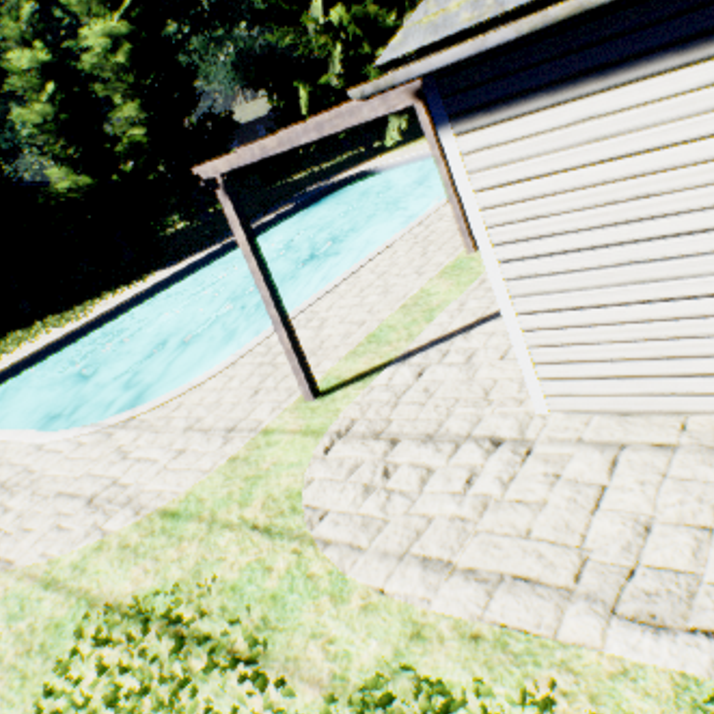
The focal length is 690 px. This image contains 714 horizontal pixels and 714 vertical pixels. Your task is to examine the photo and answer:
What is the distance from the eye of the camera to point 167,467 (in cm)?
857

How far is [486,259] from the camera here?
610 cm

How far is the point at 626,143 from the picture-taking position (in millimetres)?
4987

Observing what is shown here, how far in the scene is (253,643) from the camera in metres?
5.24

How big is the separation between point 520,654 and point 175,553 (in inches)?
140

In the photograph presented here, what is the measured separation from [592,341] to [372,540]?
245 centimetres

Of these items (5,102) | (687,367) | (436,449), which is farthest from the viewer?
(5,102)

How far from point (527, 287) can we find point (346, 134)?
28461 millimetres

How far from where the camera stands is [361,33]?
28611 mm

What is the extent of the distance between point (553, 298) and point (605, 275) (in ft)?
1.64

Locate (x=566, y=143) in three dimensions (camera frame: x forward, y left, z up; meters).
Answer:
(5.21, -1.59, 1.65)

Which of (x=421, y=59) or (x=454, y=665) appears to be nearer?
(x=454, y=665)

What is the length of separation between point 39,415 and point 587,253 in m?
17.1

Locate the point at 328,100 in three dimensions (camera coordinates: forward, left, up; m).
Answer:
(33.94, 1.45, 13.26)

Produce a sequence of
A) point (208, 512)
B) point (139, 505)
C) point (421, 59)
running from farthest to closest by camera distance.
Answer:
point (139, 505) → point (208, 512) → point (421, 59)

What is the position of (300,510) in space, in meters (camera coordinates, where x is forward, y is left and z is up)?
(6.64, 0.54, -1.37)

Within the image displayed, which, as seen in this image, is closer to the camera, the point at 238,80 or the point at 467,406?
the point at 467,406

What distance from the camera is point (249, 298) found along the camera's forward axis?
24.9m

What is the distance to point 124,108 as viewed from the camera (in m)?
30.5

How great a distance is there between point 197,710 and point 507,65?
5.07 meters

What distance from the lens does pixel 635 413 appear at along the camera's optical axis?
241 inches

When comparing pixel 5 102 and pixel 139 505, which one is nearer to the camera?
pixel 139 505

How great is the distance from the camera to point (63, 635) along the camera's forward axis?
620cm
